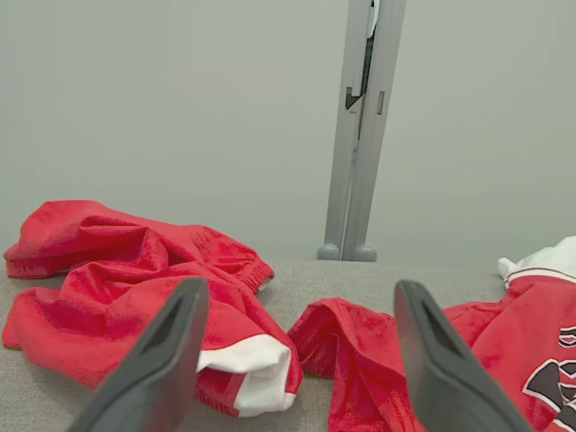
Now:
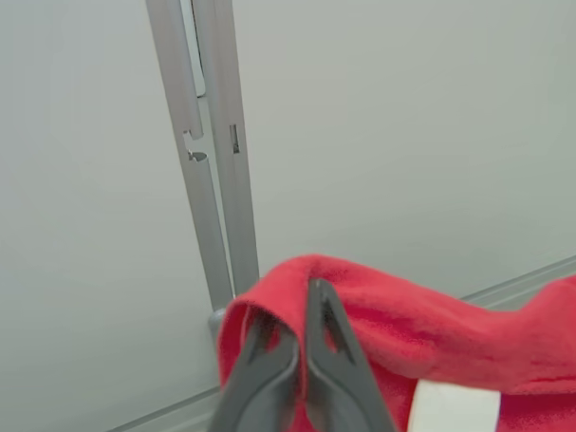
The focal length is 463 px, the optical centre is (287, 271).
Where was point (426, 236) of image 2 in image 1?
[520, 238]
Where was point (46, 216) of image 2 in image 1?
[239, 118]
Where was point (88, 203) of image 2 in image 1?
[268, 117]
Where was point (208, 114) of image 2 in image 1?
[367, 75]
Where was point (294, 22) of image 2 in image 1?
[446, 23]
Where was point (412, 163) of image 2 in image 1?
[518, 163]
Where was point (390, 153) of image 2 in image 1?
[501, 148]
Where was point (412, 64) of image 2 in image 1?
[532, 77]
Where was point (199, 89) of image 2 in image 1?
[366, 56]
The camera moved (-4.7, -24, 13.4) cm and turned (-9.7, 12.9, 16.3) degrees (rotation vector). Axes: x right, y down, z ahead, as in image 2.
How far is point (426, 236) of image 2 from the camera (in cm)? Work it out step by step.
Same point in image 1: (520, 238)
Lens distortion: small
With the camera's turn undone = (520, 238) rotated by (9.7, -12.9, -16.3) degrees = (380, 116)
Disparity in y = 116 - 236 = -120 px
Pixels from centre = 116 - 271 = -155 px
Depth = (focal length · move down - pixels from centre · move ahead) / disparity = (463 · (-24) - (-155) · 13.4) / (-120) = (-11112 - (-2077)) / (-120) = -9035 / (-120) = 75.3 cm
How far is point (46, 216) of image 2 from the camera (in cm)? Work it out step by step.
Same point in image 1: (239, 118)
Lens distortion: small
With the camera's turn undone = (239, 118) rotated by (9.7, -12.9, -16.3) degrees = (62, 52)
Disparity in y = 52 - 216 = -164 px
Pixels from centre = 52 - 271 = -219 px
Depth = (focal length · move down - pixels from centre · move ahead) / disparity = (463 · (-24) - (-219) · 13.4) / (-164) = (-11112 - (-2934.6)) / (-164) = -8177.4 / (-164) = 49.9 cm
